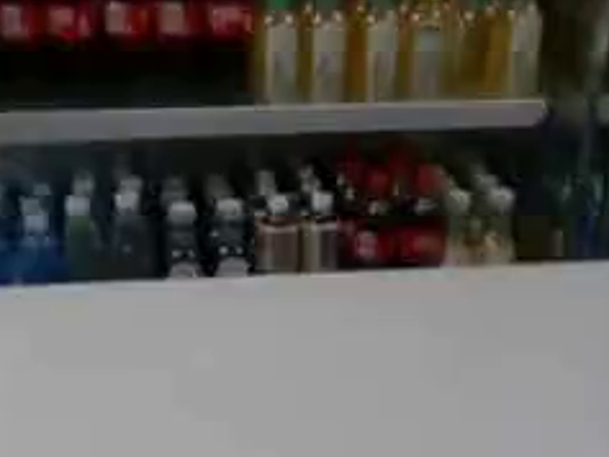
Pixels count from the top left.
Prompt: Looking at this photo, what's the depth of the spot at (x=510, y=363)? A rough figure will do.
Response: 0.46 meters

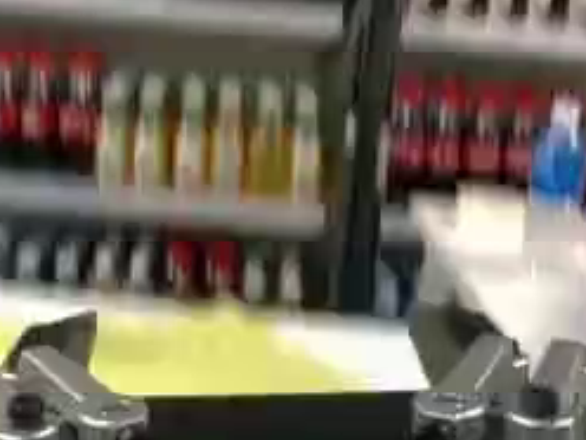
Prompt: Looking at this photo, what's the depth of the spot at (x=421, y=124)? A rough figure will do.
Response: 1.26 meters

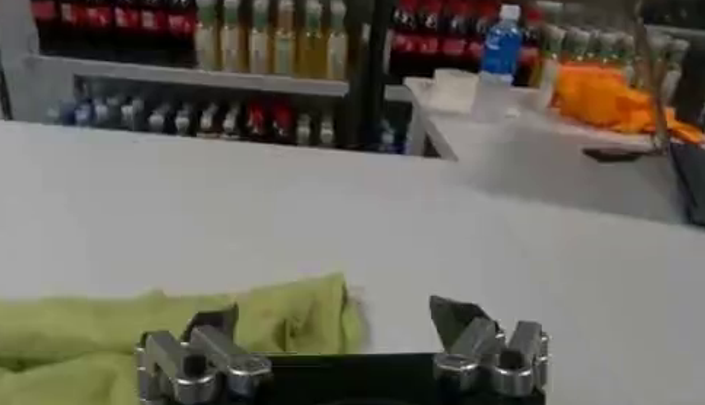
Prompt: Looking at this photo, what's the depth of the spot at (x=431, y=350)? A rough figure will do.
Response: 0.35 meters

